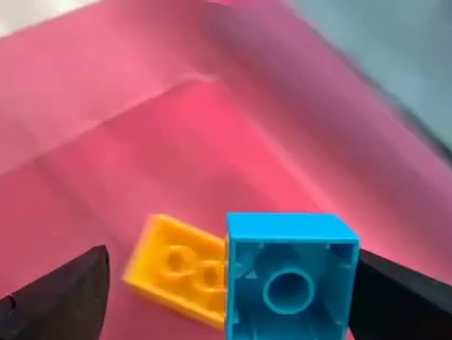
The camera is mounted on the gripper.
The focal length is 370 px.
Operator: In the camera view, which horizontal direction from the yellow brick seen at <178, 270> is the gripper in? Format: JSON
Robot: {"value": "right"}
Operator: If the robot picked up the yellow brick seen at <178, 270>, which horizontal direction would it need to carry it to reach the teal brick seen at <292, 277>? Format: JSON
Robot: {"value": "right"}
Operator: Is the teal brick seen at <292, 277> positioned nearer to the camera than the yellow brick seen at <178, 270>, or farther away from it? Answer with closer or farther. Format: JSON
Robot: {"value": "closer"}
